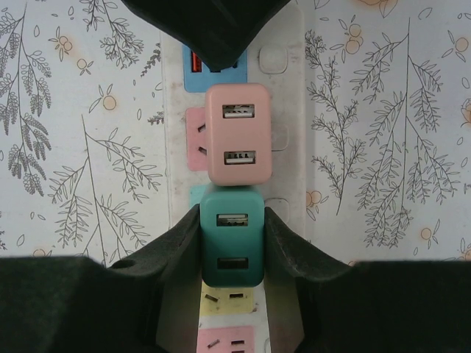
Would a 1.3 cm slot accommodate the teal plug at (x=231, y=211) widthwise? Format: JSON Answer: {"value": false}
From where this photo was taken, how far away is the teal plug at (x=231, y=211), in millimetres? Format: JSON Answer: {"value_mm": 116}
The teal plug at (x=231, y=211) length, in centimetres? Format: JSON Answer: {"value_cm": 4.1}
